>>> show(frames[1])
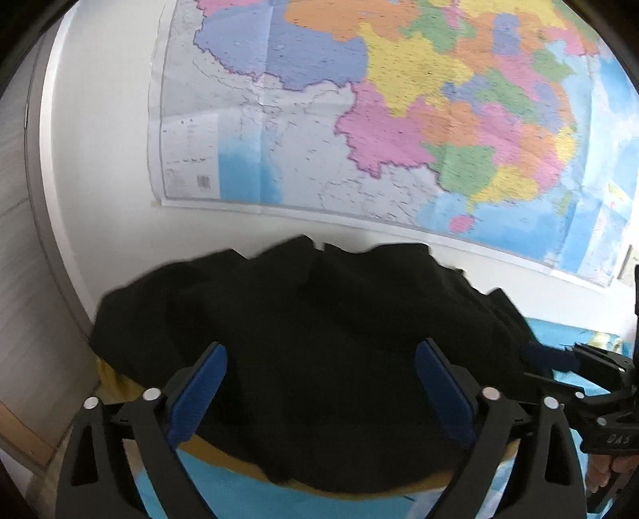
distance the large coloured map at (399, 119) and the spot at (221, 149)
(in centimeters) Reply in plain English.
Approximately 24.6 cm.
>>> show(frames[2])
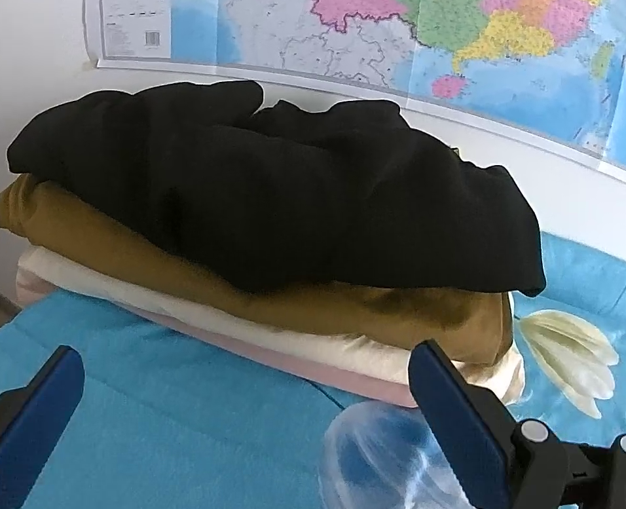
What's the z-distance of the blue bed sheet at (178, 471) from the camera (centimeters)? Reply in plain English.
Somewhere near 19.5 cm.
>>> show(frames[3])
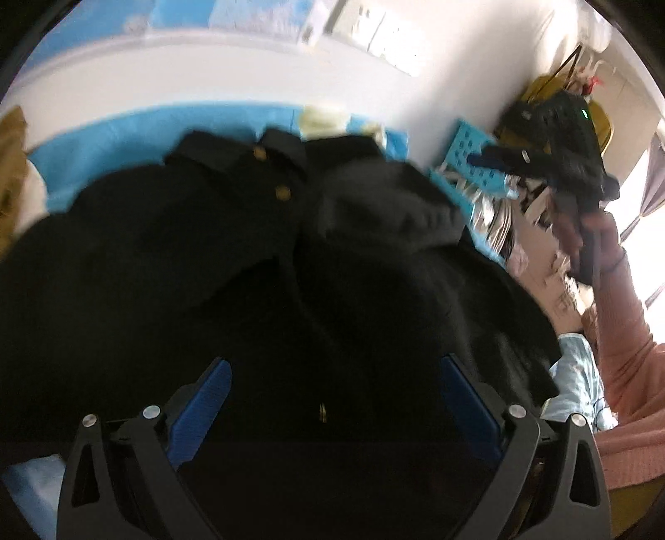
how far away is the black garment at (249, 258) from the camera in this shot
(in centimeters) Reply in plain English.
It's 15.8 cm away.
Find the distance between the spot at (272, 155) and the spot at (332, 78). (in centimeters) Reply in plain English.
I get 23.3 cm.
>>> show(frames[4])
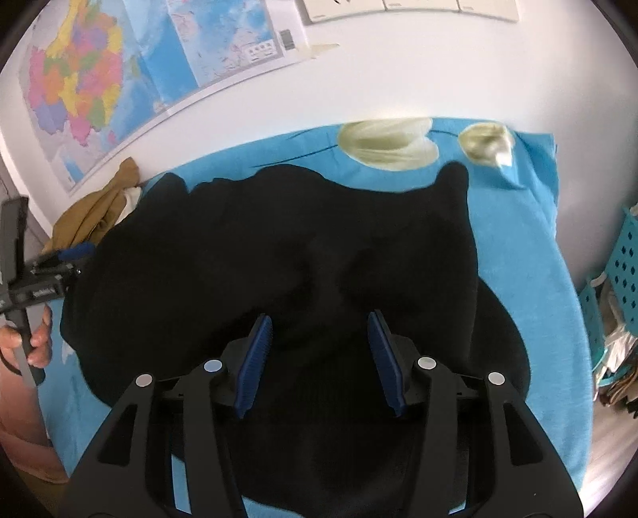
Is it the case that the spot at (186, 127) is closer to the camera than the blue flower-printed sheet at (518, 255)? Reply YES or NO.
NO
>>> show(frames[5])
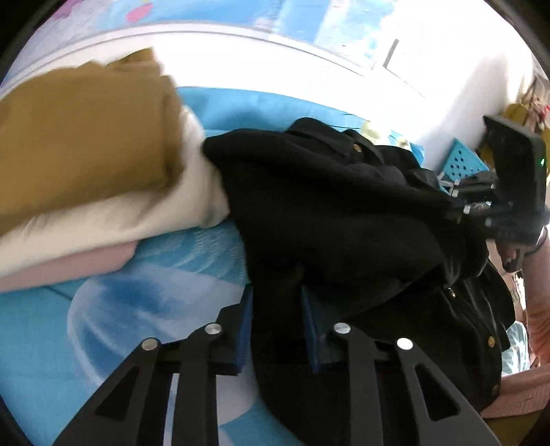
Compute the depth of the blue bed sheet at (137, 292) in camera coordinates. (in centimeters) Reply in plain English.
Around 11.2 cm.
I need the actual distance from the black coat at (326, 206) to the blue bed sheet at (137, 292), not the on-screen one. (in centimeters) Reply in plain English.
I'd say 13.4 cm.
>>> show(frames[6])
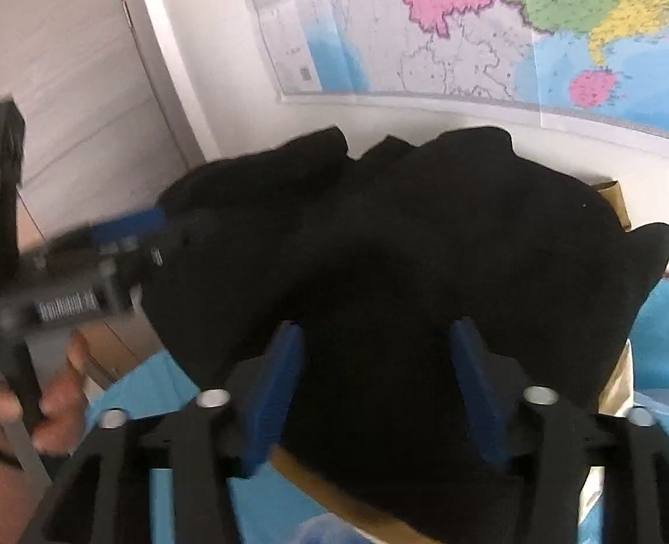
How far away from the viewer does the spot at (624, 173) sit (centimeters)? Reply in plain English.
Roughly 18.3 cm from the viewpoint.
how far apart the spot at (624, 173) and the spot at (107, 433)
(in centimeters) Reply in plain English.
Estimated: 29.4 cm.
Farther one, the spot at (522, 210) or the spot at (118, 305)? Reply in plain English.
The spot at (522, 210), by depth.
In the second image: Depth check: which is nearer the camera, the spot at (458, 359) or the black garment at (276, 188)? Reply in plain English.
I'd say the black garment at (276, 188).
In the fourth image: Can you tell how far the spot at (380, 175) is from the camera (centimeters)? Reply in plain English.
Close to 27.4 cm.
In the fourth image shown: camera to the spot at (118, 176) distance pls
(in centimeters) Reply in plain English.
Around 35.4 cm.
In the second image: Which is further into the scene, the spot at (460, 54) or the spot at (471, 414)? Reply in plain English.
The spot at (460, 54).
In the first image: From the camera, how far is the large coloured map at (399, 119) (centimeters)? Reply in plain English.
It's roughly 24.0 cm from the lens.
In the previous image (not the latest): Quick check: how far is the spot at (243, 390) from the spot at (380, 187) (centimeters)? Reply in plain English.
About 15.1 cm.
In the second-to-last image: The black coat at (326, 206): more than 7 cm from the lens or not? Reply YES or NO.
YES
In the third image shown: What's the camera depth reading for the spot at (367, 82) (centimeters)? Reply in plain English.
It's roughly 35.8 cm from the lens.
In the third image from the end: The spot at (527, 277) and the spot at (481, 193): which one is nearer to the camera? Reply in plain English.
The spot at (527, 277) is the nearer one.
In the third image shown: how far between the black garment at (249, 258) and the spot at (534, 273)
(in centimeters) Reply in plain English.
Looks like 224.6 cm.
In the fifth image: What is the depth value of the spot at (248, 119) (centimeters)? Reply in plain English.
Roughly 29.6 cm.
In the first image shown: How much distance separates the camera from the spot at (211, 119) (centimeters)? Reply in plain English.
28.6 cm from the camera.
